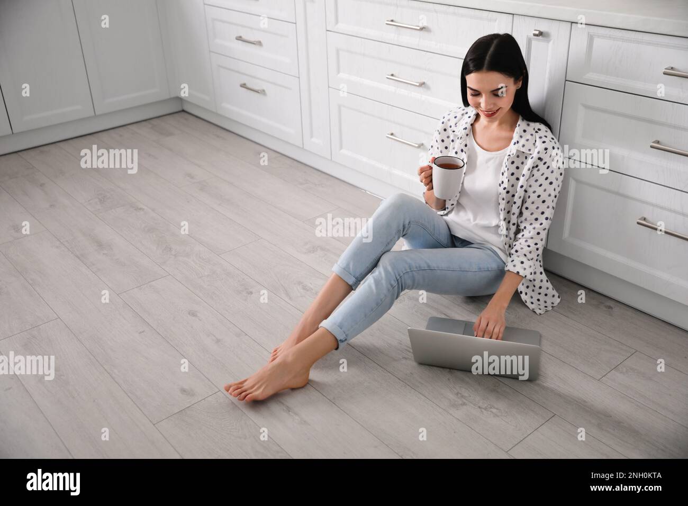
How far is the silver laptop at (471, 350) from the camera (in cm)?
166.8
